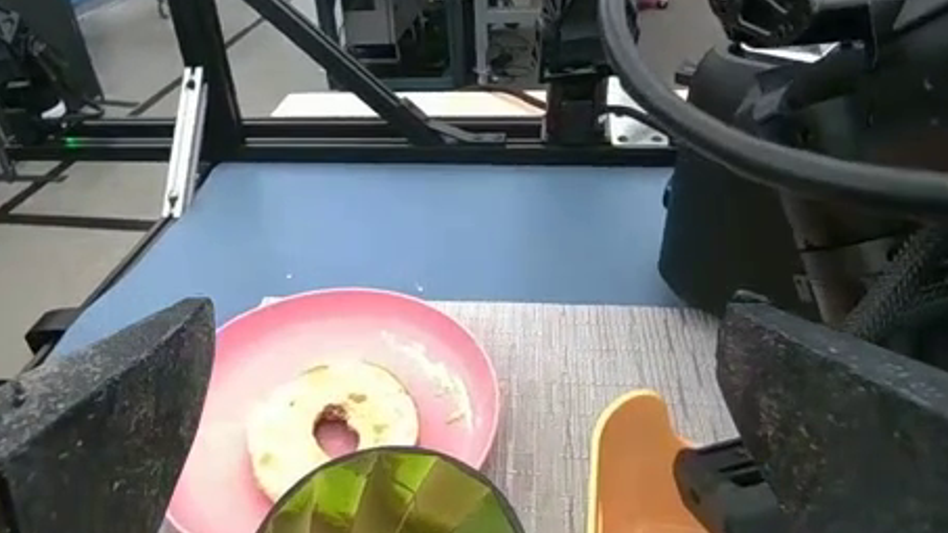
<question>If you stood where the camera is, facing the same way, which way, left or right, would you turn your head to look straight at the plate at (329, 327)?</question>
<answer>left</answer>
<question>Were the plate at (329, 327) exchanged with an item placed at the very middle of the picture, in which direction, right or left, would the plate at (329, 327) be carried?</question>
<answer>right</answer>
